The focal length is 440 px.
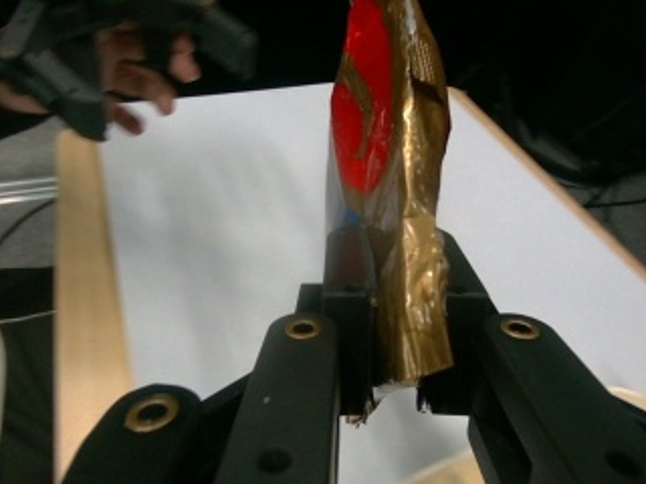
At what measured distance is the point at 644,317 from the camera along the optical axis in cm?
41.7

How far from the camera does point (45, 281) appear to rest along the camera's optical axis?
0.508 metres

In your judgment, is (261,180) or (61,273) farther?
(261,180)

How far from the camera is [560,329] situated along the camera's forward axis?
0.400 metres

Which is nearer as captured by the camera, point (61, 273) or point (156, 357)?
point (156, 357)

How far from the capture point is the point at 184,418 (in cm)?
5.9

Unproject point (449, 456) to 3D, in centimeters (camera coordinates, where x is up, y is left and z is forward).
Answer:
(-15.8, -9.3, 31.6)

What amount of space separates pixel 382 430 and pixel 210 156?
35.8 cm

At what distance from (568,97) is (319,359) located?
5.618 ft

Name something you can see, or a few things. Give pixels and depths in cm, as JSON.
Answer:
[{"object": "foil", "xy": [384, 132], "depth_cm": 8.8}]

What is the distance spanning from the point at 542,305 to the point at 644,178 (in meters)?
1.701

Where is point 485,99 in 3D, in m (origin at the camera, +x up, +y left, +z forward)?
(0.532, -0.609, 1.608)

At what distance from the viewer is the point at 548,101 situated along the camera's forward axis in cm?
152.9

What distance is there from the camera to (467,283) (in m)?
0.081

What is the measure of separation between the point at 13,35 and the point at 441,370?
22.9 cm

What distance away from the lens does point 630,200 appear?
1.590 m

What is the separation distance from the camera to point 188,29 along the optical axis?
25.2cm

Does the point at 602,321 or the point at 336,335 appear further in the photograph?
the point at 602,321
